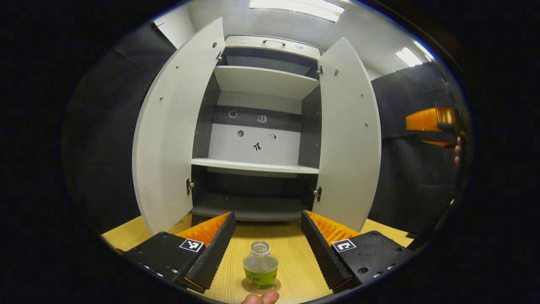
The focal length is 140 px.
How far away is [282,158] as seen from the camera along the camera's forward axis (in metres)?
0.712

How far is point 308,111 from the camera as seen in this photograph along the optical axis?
0.614 meters

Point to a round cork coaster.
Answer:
(275,288)

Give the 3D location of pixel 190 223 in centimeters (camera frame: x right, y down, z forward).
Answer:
(-34.4, 34.1, 43.4)

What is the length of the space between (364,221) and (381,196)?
997 millimetres

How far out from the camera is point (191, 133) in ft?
1.181

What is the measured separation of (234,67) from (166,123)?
41.8 cm

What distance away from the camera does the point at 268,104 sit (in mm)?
684

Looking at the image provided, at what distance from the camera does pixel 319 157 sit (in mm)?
483

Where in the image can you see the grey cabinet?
(257, 164)

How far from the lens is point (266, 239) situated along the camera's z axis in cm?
43.2

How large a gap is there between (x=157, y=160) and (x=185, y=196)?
0.189 m

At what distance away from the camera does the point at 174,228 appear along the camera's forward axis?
35.8 cm

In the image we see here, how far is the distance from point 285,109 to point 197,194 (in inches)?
25.04

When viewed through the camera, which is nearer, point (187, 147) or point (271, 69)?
point (187, 147)

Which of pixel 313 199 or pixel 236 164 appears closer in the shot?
pixel 236 164

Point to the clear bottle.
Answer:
(260, 270)

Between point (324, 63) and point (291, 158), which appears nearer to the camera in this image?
point (324, 63)

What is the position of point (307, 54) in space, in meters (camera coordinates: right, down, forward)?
(0.184, -0.547, 0.462)

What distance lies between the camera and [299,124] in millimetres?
716
